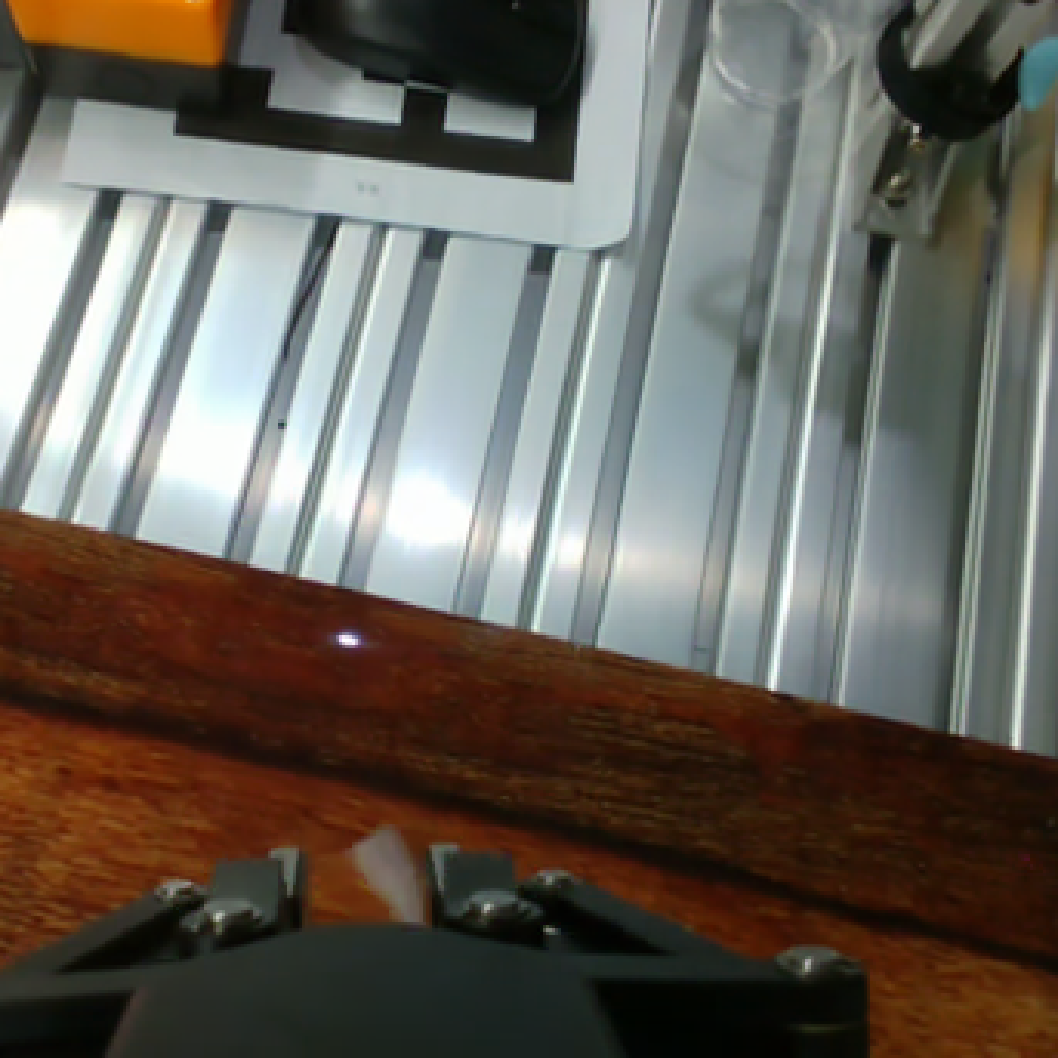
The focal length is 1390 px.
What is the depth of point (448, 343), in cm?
49.9
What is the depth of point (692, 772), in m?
0.449
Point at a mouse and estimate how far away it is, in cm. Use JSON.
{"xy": [454, 20], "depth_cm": 51.2}
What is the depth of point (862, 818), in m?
0.446
